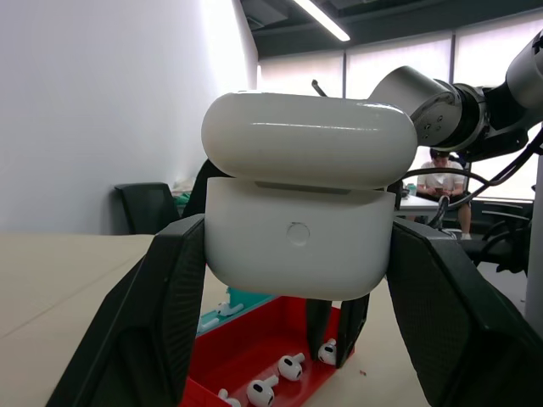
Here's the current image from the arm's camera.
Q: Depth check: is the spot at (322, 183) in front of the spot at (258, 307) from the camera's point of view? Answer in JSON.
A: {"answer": true}
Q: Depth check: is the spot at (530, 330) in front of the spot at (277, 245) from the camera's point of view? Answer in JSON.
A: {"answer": true}
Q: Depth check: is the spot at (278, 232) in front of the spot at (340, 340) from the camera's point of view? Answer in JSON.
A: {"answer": true}
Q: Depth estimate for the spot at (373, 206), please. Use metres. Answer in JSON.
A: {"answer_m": 0.085}
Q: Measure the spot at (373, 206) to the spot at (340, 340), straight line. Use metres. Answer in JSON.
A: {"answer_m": 0.197}
